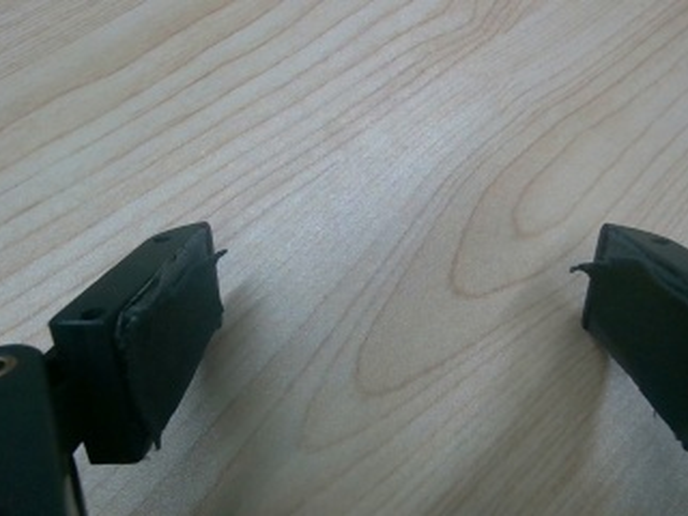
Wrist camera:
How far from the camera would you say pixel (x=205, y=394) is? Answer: 10.8 centimeters.
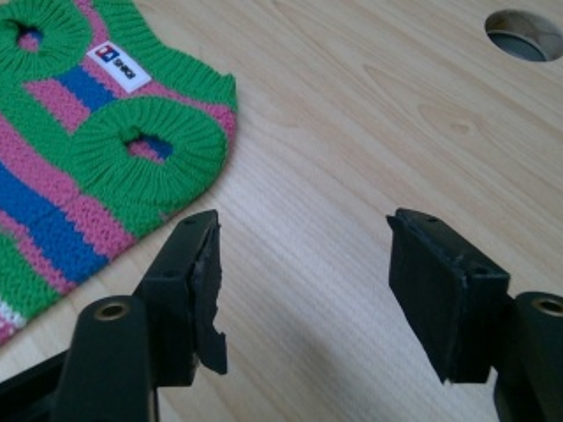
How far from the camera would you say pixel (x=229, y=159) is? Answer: 18.1 centimeters.
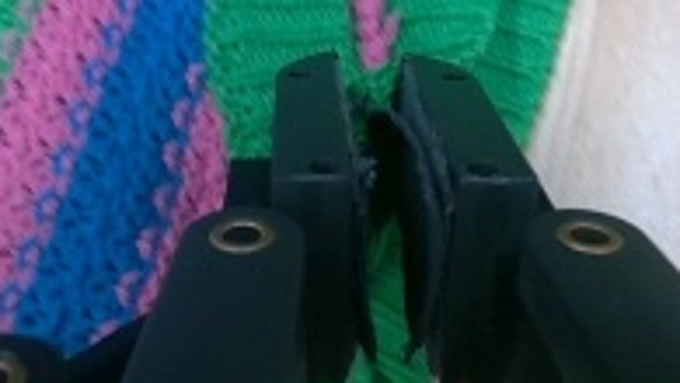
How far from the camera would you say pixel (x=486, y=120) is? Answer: 8.9 centimeters.
